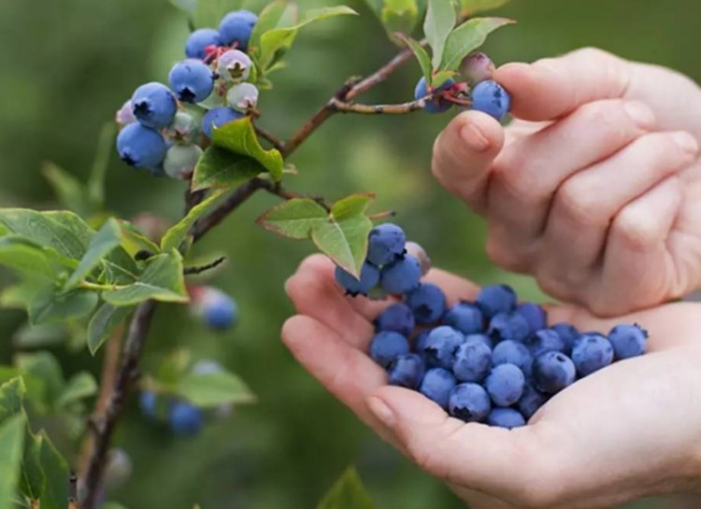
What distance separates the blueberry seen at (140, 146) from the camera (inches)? 20.5 inches
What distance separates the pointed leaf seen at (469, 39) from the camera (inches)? 19.9 inches
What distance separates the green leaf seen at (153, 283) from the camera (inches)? 18.5 inches
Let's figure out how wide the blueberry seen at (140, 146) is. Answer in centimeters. 1.7 centimeters
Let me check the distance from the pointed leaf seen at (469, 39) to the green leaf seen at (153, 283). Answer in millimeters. 132 millimeters
